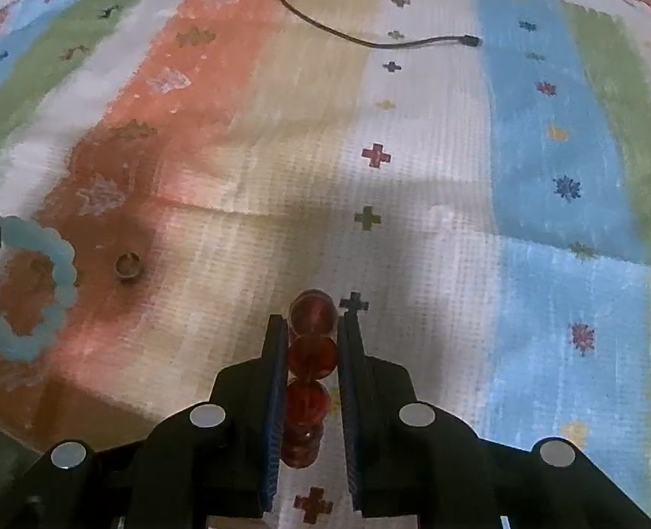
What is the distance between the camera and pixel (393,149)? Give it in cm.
30.6 cm
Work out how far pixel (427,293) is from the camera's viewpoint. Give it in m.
0.253 m
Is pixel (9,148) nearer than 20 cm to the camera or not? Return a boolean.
False
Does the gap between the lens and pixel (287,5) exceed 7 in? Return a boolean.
True
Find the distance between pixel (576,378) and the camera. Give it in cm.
22.4 cm
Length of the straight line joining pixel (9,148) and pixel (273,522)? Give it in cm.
34.5 cm
